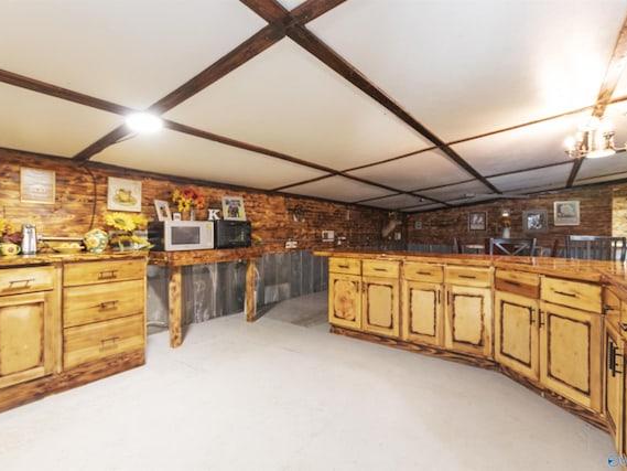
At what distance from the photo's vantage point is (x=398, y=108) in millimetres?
2305

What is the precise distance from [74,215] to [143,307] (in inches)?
53.3

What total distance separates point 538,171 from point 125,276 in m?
6.46

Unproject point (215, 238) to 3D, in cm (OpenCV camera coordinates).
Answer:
(-126, 4, 352)

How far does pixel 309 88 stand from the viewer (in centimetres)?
193

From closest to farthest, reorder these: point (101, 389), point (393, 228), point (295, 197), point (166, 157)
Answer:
point (101, 389), point (166, 157), point (295, 197), point (393, 228)

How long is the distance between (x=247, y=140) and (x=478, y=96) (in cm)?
199

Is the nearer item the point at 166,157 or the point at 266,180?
the point at 166,157

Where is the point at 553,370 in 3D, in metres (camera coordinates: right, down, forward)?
(1.72, 0.97, 2.12)

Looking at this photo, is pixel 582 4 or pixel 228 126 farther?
pixel 228 126

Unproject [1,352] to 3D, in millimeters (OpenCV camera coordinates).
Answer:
(-2201, 821, 1873)

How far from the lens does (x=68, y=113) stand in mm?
1961

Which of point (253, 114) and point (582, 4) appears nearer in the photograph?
point (582, 4)

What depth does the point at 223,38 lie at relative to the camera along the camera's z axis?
1402mm

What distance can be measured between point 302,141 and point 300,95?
35.3 inches

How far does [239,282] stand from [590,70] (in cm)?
444

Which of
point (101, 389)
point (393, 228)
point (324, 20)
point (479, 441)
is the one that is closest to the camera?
point (324, 20)

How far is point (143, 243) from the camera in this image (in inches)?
115

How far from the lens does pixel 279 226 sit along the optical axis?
5.35 meters

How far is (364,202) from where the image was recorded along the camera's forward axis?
712cm

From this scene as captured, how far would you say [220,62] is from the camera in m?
1.59

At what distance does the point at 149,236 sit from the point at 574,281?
401 cm

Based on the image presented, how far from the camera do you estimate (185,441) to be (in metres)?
1.65
